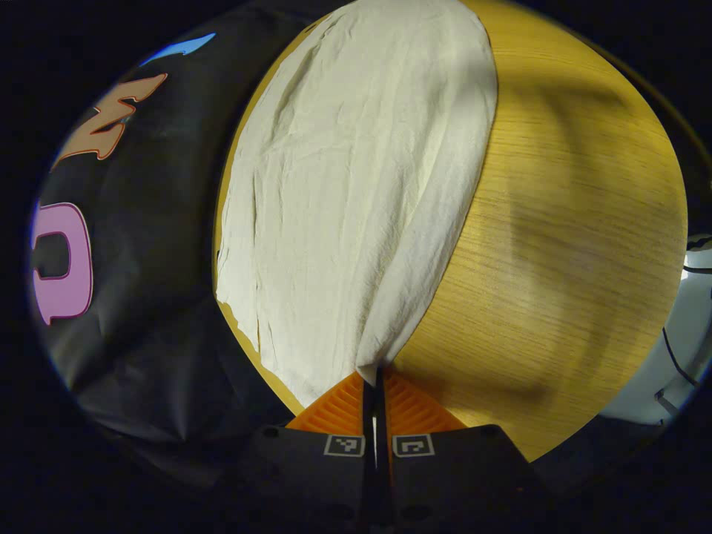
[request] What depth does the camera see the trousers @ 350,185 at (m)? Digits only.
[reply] 0.135
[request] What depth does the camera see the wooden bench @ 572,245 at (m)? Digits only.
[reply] 0.055
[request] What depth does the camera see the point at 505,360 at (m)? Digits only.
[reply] 0.077
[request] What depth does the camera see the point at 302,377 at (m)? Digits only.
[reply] 0.203
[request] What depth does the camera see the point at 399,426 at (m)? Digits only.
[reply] 0.071
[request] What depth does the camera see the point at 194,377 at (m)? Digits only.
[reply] 0.509
